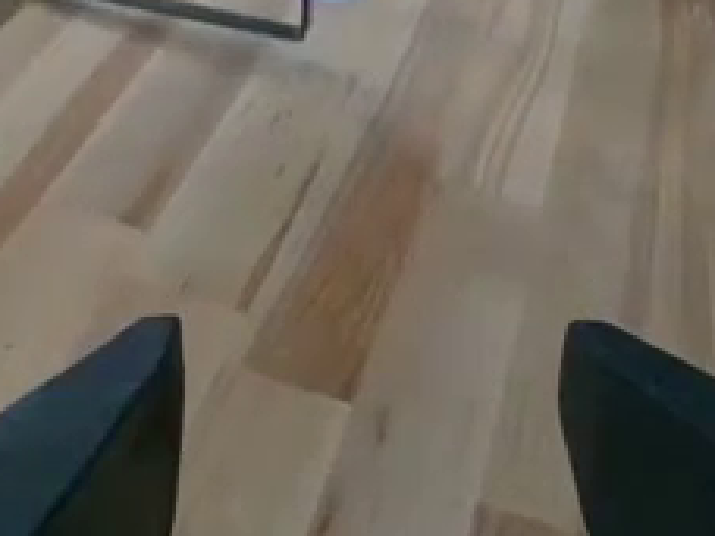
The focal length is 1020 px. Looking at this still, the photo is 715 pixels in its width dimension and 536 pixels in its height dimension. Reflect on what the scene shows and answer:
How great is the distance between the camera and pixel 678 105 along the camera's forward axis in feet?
1.51

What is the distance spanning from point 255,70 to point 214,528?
21.6 cm

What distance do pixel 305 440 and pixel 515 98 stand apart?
0.661ft

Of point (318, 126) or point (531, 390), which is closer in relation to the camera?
point (531, 390)

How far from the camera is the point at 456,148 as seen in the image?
16.47 inches

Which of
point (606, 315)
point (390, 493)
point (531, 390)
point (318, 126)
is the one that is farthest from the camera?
point (318, 126)

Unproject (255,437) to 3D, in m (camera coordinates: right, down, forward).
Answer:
(-0.031, 0.051, 0.312)

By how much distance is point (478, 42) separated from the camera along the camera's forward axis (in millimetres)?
473

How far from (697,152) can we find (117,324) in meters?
0.26

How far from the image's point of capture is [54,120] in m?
0.40

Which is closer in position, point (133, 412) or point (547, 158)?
point (133, 412)

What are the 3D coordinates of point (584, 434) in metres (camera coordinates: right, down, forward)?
(0.022, 0.016, 0.102)

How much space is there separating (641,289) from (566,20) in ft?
0.58

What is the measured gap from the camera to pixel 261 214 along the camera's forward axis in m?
0.38

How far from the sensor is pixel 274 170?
0.39 m

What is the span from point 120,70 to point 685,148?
0.24 meters

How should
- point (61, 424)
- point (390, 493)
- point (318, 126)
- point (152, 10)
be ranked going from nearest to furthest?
point (61, 424) → point (390, 493) → point (318, 126) → point (152, 10)

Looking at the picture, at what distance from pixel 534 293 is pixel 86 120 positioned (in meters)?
0.19

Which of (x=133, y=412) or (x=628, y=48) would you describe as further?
(x=628, y=48)

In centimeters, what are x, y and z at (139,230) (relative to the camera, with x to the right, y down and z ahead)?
(-7.9, -1.4, 36.2)

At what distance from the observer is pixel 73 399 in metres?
0.08

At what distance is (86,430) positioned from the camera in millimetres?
76

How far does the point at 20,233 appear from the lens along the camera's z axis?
35.3 centimetres
